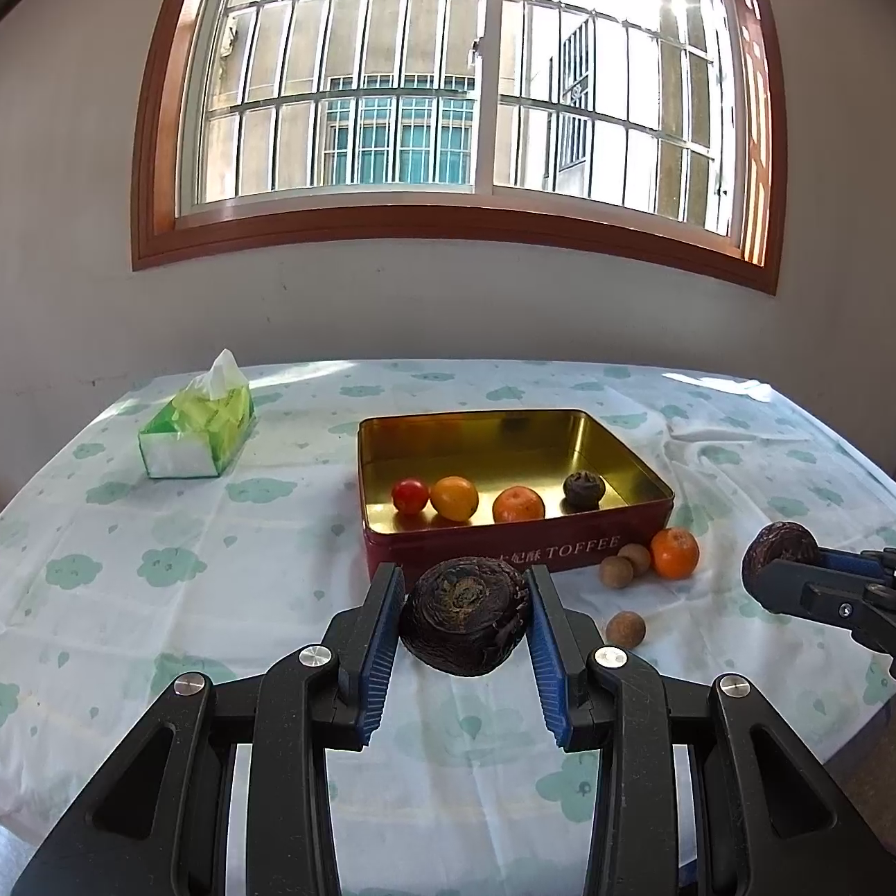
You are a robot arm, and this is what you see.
Q1. Would a student be correct in claiming the camera is closer to the red tomato seen at (410, 493) than to the dark wrinkled fruit seen at (464, 616)?
A1. No.

Q2. If something is placed just right of the red tomato seen at (410, 493) in the picture, is it on the side of the red tomato seen at (410, 493) that faces the small dark fruit seen at (583, 490)?
A2. Yes.

Q3. For a person facing the camera, which one is on their right, the small dark fruit seen at (583, 490) or the red tomato seen at (410, 493)?
A3. The red tomato.

